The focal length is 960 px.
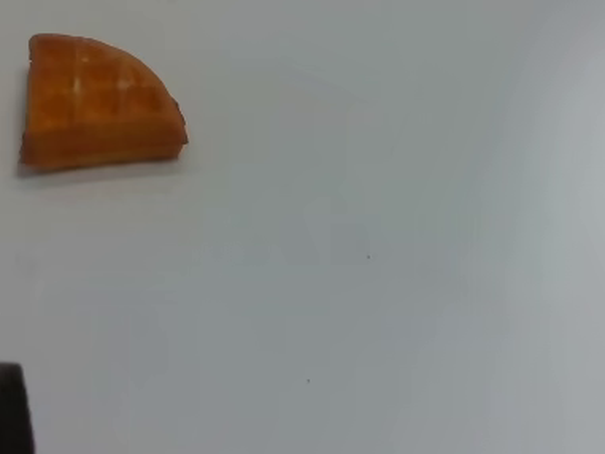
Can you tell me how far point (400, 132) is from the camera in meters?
0.539

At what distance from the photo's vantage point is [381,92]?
0.561 meters

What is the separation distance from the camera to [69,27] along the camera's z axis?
1.999 ft

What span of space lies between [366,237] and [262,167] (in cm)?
7.4

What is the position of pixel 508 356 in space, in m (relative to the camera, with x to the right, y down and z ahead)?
(0.095, 0.060, 0.441)

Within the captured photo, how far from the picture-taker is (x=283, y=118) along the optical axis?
55.0 cm

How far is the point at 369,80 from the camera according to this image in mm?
568

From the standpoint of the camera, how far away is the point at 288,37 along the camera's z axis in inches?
23.47

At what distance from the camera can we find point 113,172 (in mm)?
528

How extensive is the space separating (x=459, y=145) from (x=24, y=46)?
270 mm

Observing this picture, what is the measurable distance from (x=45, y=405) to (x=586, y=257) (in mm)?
263

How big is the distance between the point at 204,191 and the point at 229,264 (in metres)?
0.052

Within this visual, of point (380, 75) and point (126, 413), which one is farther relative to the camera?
point (380, 75)

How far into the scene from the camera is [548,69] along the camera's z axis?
1.865 ft

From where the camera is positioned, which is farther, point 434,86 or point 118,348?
point 434,86

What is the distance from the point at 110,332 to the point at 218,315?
0.049m

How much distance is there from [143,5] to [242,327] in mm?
258

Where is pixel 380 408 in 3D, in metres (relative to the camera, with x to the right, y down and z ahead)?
(0.034, 0.080, 0.427)

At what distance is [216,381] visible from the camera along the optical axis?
0.441m

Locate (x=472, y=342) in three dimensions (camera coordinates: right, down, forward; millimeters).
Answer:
(79, 54, 446)

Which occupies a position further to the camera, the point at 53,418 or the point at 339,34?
the point at 339,34
